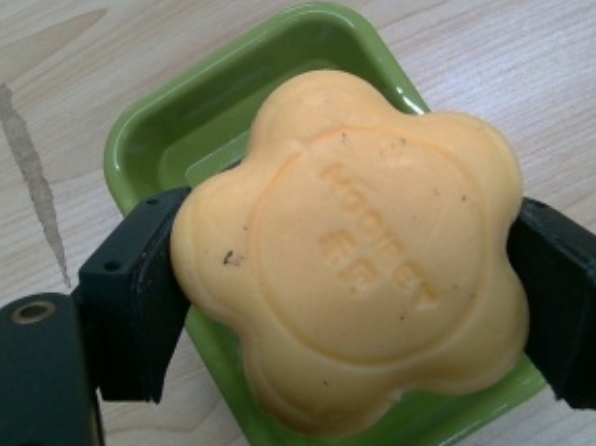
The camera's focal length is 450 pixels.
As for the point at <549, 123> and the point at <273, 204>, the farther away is the point at <549, 123>.
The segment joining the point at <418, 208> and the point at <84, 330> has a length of 2.2 inches.
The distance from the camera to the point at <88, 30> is 7.0 inches.
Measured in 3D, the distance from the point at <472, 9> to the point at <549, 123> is 2.0 inches.
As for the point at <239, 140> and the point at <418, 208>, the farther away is the point at <239, 140>.
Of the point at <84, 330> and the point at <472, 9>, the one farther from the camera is the point at <472, 9>.
